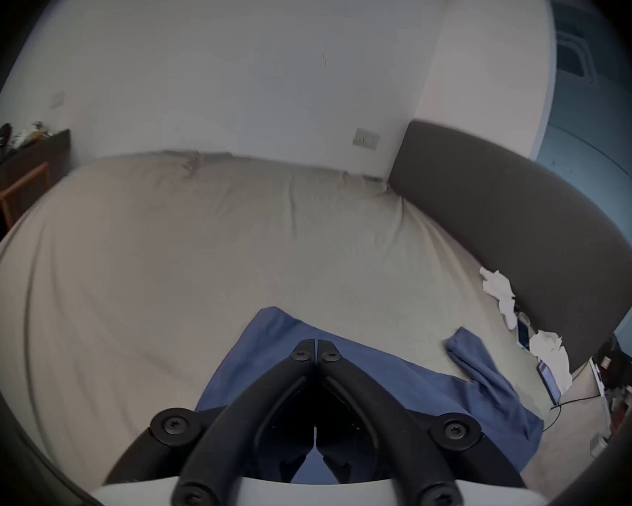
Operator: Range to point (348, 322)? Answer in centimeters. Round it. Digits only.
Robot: 35
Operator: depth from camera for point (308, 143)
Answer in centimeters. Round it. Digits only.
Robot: 108
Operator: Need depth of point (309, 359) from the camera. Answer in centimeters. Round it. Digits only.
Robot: 9
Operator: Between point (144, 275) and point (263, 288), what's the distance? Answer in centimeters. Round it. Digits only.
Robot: 24
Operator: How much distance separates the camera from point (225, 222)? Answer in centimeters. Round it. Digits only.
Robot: 51
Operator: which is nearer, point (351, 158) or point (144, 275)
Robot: point (144, 275)
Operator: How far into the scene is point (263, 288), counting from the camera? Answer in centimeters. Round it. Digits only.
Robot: 37
